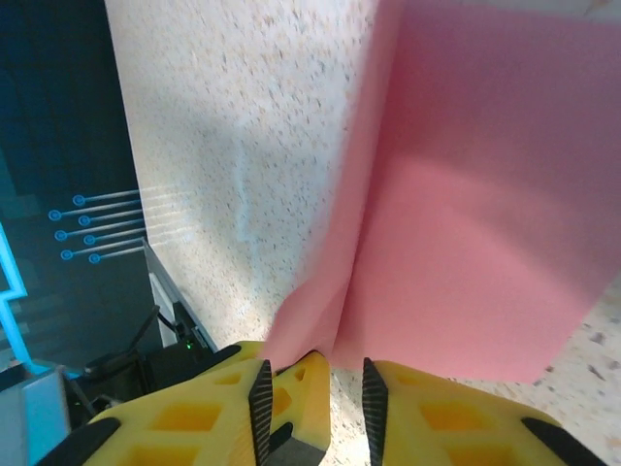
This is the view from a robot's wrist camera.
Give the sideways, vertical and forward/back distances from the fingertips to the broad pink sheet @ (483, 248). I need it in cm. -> right: 5.3, then up: 1.6, then forward: 3.8
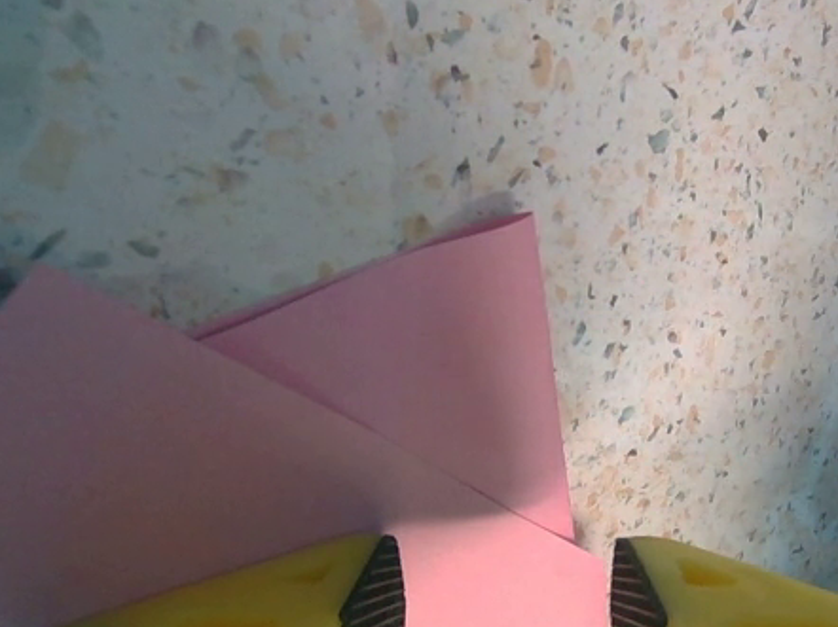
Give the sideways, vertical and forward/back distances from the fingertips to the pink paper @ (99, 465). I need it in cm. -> left: 3.8, then up: 2.8, then back: 1.4
